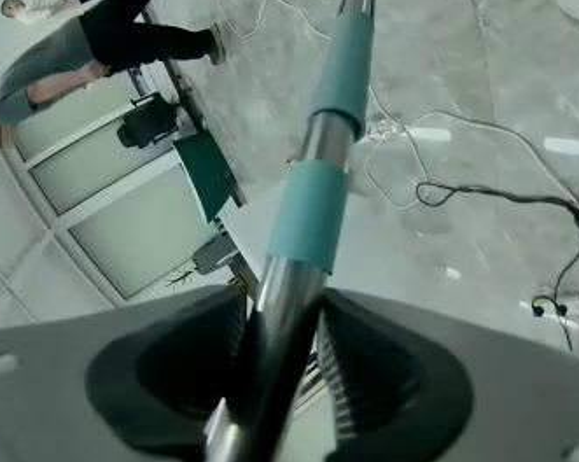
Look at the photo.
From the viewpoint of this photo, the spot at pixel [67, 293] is 10.7 ft away.
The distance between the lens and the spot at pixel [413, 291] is 4.5 ft.
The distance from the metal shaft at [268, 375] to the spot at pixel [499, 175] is 2.5 ft.
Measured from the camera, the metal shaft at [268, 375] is 0.3 ft away.
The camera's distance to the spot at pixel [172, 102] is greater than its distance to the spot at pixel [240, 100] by 4.6 ft.
